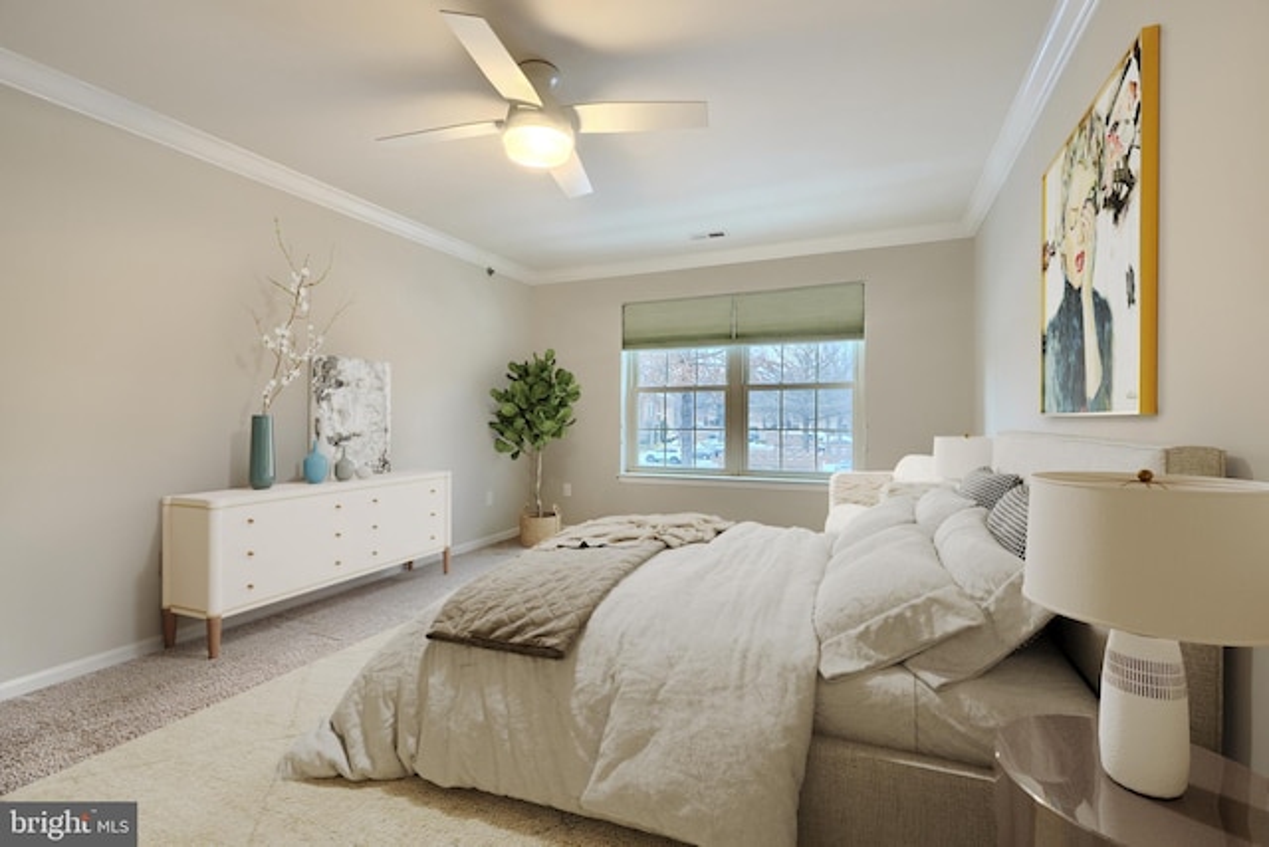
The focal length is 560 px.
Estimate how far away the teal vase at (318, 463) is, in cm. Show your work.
Edges: (314, 436), (314, 484)
Actual size: about 28.3 cm
Size in pixels = 484 - 436 = 48 px
Depth = focal length * actual size / size in pixels = 560 * 28.3 / 48 = 330.2 cm
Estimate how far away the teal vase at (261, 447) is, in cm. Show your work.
Edges: (262, 413), (261, 489)
Actual size: about 40.6 cm
Size in pixels = sqrt((262 - 261)^2 + (489 - 413)^2) = 76 px
Depth = focal length * actual size / size in pixels = 560 * 40.6 / 76 = 299.2 cm
